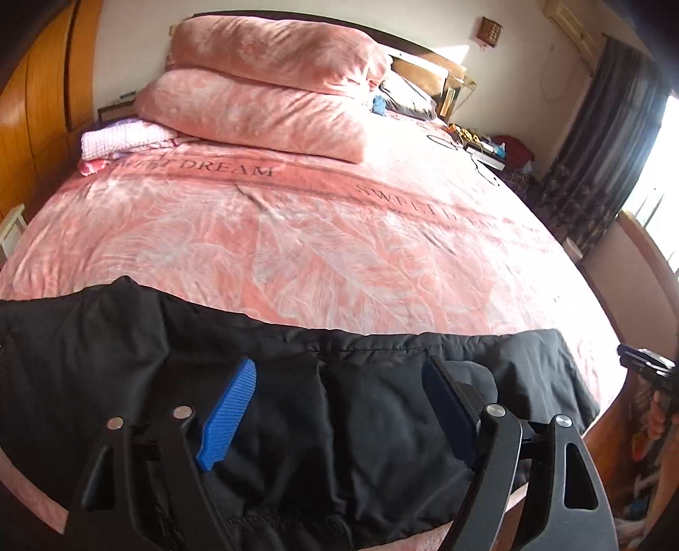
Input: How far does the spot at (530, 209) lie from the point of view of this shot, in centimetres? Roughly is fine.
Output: The depth is 213 centimetres.
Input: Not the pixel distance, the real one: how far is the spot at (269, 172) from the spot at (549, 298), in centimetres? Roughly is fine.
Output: They're about 68 centimetres apart.
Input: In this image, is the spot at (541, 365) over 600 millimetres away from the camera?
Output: no
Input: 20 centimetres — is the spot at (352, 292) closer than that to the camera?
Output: no
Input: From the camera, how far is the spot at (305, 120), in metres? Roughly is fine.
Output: About 0.50 metres.
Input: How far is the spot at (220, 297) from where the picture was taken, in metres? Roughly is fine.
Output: Around 0.27 metres.
